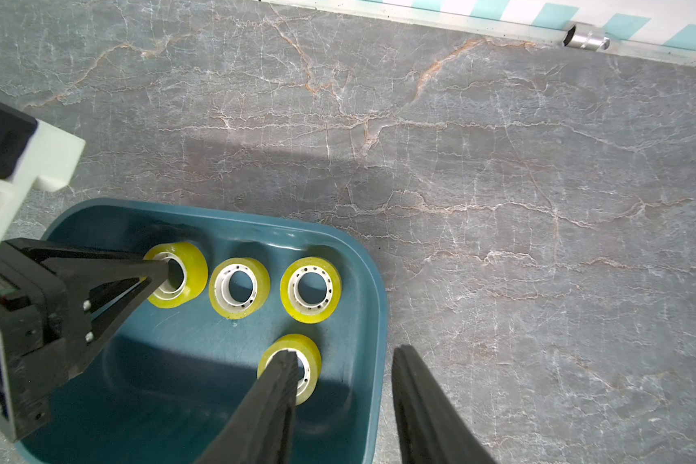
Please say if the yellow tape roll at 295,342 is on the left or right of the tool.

left

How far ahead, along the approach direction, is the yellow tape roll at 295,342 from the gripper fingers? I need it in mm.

86

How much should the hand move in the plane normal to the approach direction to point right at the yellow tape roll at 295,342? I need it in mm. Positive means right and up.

-40, -88

